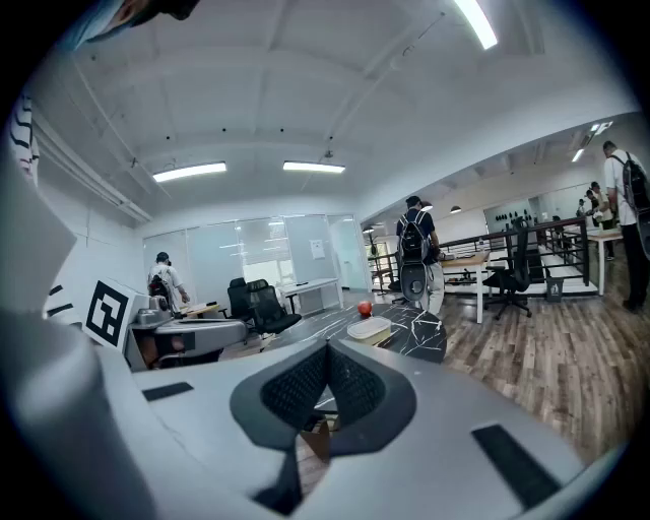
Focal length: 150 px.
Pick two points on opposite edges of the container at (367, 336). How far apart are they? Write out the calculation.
True size ~ 16.6 cm
Edge pixels: (347, 331), (389, 331)
Apparent size = 389 - 347 = 42 px
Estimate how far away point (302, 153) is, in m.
2.94
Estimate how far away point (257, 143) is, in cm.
234.0
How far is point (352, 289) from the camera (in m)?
4.95
